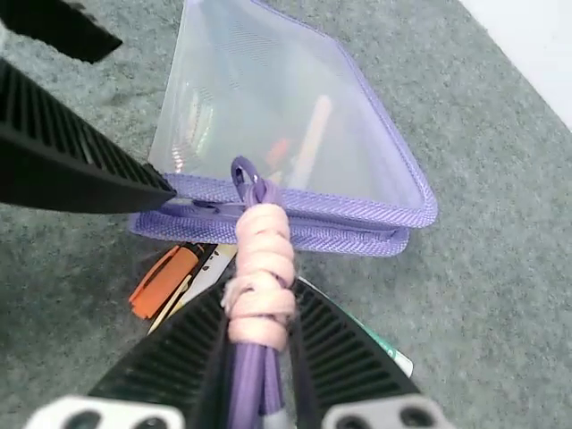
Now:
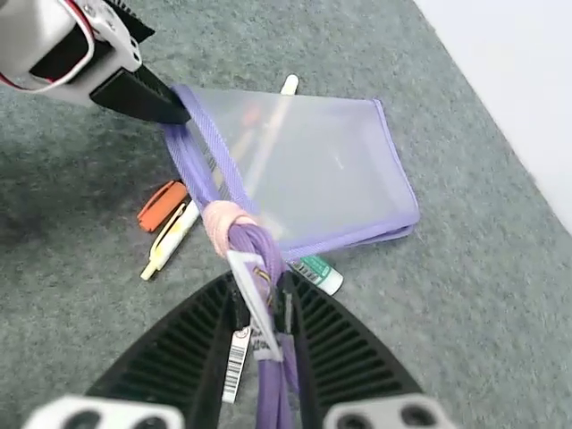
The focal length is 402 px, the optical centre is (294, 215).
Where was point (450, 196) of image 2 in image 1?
[534, 231]
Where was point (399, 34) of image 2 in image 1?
[446, 38]
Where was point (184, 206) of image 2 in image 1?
[190, 278]
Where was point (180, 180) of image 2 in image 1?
[187, 245]
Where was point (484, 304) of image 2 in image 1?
out of view
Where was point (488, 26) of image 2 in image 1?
[557, 20]
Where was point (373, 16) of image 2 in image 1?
[413, 20]
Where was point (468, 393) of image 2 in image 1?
out of view
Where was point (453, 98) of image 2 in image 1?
[519, 109]
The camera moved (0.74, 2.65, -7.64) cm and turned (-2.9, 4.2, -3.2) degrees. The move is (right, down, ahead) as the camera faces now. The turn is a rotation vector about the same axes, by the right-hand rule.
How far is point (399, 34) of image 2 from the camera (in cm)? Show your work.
In image 1: (446, 38)
Lens distortion: small
Without the rotation = (446, 38) rotated by (2.9, -4.2, 3.2) degrees = (426, 26)
Parallax in x = 426 - 399 = 27 px
Pixels from centre = 426 - 294 = 132 px
Depth = (focal length * move right - pixels from centre * move ahead) / parallax = (402 * 0.74 - 132 * (-7.64)) / 27 = (297.48 - (-1008.48)) / 27 = 1305.96 / 27 = 48.4 cm
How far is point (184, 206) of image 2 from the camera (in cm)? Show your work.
In image 1: (190, 278)
Lens distortion: small
Without the rotation = (190, 278) rotated by (2.9, -4.2, 3.2) degrees = (156, 252)
Parallax in y = 252 - 206 = 46 px
Pixels from centre = 252 - 215 = 37 px
Depth = (focal length * move down - pixels from centre * move ahead) / parallax = (402 * 2.65 - 37 * (-7.64)) / 46 = (1065.3 - (-282.68)) / 46 = 1347.98 / 46 = 29.3 cm
